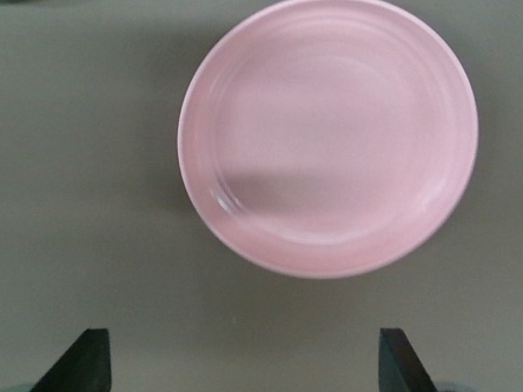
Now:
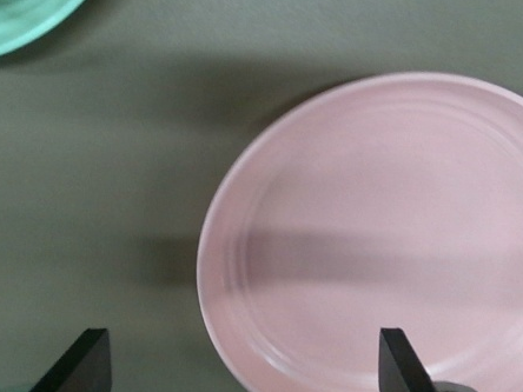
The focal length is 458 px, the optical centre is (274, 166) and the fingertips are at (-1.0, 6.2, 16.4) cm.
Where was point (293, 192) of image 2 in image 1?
[246, 95]
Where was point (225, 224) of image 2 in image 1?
[196, 123]
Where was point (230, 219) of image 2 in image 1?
[199, 119]
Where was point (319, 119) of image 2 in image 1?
[260, 33]
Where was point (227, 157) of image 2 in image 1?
[196, 71]
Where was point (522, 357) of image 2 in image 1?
[425, 212]
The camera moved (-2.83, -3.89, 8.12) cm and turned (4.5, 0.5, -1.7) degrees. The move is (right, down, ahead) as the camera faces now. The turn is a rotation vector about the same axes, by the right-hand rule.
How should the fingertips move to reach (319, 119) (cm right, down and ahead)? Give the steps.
In image 1: (260, 33)
Lens distortion: small
With the camera's turn undone = (260, 33) rotated by (-4.5, -0.5, 1.7) degrees = (260, 71)
Parallax in x = 260 - 319 = -59 px
Pixels from centre = 260 - 274 = -14 px
Depth = (focal length * move right - pixels from centre * move ahead) / parallax = (458 * (-2.83) - (-14) * 8.12) / (-59) = (-1296.14 - (-113.68)) / (-59) = -1182.46 / (-59) = 20.0 cm
Right of the camera = (x - centre x) * depth / focal length = (319 - 274) * 20.0 / 458 = 2.0 cm
Down from the camera = (y - centre y) * depth / focal length = (119 - 166) * 20.0 / 458 = -2.1 cm
From the fingertips = (right, down, depth) - fingertips = (2.0, -2.1, 20.0) - (-1.0, 6.2, 16.4) = (3.0, -8.3, 3.6) cm
If I closed now, would that point be between the fingertips? no
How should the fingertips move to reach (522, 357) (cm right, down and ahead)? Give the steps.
In image 1: (425, 212)
Lens distortion: small
With the camera's turn undone = (425, 212) rotated by (-4.5, -0.5, 1.7) degrees = (420, 253)
Parallax in y = 253 - 357 = -104 px
Pixels from centre = 253 - 166 = 87 px
Depth = (focal length * move down - pixels from centre * move ahead) / parallax = (458 * (-3.89) - 87 * 8.12) / (-104) = (-1781.62 - 706.44) / (-104) = -2488.06 / (-104) = 23.9 cm
Right of the camera: about 13.1 cm
Down from the camera: about 10.1 cm
From the fingertips = (right, down, depth) - fingertips = (13.1, 10.1, 23.9) - (-1.0, 6.2, 16.4) = (14.1, 3.9, 7.5) cm
If I closed now, would that point be between the fingertips? no
